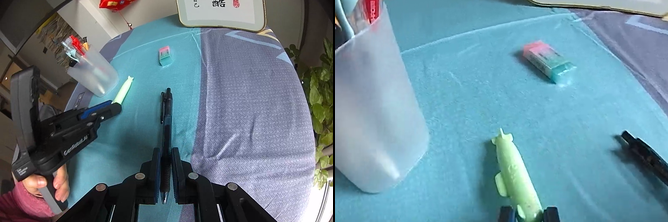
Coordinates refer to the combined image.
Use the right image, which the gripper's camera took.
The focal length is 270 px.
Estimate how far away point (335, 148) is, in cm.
10.5
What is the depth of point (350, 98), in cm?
9.5
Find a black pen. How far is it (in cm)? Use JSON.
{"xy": [663, 168], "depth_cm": 15.2}
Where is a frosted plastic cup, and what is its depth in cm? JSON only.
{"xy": [355, 107], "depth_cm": 10.0}
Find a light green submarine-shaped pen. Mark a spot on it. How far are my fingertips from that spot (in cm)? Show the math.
Where the fingertips would meet: pixel (531, 218), depth ≈ 13.1 cm
Light green submarine-shaped pen: pixel (516, 175), depth ≈ 14.1 cm
Ahead = object depth − fingertip depth = 14.1 − 13.1 = 1.0 cm
Right of the fingertips ≈ -0.8 cm
Down from the fingertips ≈ -2.0 cm
Total distance = √(ahead² + right² + down²) = √(1.0² + (-0.8)² + (-2.0)²) = 2.4 cm
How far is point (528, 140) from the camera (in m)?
0.172
